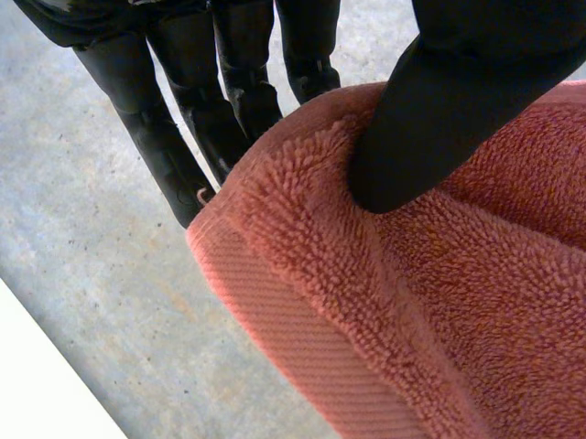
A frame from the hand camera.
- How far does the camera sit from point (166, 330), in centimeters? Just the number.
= 67.8
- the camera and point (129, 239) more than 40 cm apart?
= yep
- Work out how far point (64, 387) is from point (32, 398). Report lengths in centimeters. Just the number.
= 4.6
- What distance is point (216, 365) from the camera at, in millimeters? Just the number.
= 660
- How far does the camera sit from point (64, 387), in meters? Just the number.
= 0.639
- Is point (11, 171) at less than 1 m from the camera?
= yep
